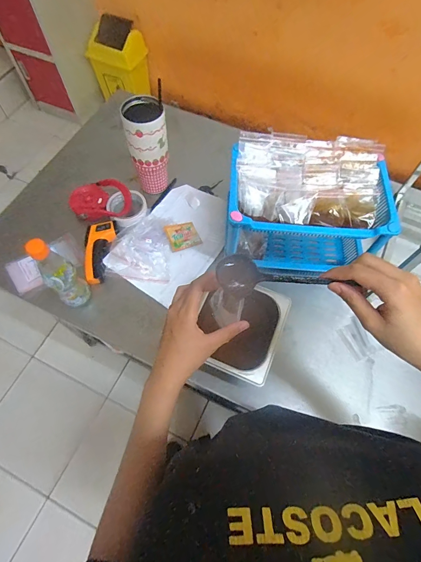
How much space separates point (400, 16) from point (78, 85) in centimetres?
172.2

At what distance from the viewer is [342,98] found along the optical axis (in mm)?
1746

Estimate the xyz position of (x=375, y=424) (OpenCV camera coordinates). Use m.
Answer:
(0.314, 0.273, 0.608)

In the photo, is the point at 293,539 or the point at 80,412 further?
the point at 80,412

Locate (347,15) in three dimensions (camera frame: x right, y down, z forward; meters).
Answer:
(0.631, -1.223, 1.459)

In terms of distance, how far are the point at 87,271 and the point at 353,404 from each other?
61.2cm

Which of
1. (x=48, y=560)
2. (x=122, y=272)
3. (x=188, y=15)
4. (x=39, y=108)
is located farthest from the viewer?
(x=39, y=108)

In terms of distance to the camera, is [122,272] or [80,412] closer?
[122,272]

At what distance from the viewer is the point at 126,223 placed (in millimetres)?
751

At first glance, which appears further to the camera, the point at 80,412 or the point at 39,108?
the point at 39,108

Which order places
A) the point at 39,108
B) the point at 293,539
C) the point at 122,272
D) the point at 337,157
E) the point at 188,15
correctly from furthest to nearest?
1. the point at 39,108
2. the point at 188,15
3. the point at 122,272
4. the point at 337,157
5. the point at 293,539

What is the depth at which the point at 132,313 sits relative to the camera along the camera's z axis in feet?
2.328

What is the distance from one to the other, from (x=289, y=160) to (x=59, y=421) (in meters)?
1.515

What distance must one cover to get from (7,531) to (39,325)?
86.5 centimetres

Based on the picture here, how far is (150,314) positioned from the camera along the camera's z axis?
70.8cm

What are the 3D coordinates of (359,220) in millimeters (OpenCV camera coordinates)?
(287, -117, 612)

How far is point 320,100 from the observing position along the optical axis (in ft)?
5.980

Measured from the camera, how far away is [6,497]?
136.0cm

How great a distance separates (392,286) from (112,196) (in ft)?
2.184

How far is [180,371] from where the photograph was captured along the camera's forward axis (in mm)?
389

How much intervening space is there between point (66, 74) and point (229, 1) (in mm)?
1005

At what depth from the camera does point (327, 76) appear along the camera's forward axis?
1.714 metres

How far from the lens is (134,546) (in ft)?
1.005
